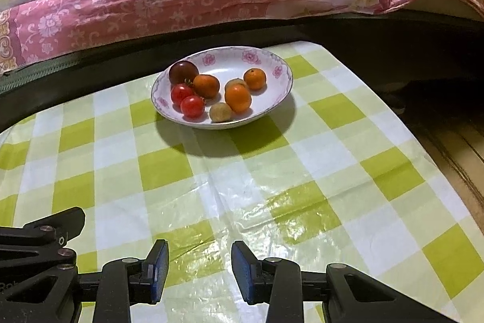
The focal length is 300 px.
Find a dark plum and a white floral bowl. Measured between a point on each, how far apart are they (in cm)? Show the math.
Dark plum: pixel (183, 72), depth ~ 38.3 cm
White floral bowl: pixel (261, 62), depth ~ 40.0 cm
Difference in the image plane ~ 11.5 cm
Depth difference = 40.0 - 38.3 = 1.7 cm
Total distance = sqrt(difference in the image plane**2 + depth difference**2) = sqrt(11.5**2 + 1.7**2) = 11.6 cm
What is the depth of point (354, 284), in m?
0.08
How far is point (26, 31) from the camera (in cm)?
39.3
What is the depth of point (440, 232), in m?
0.21
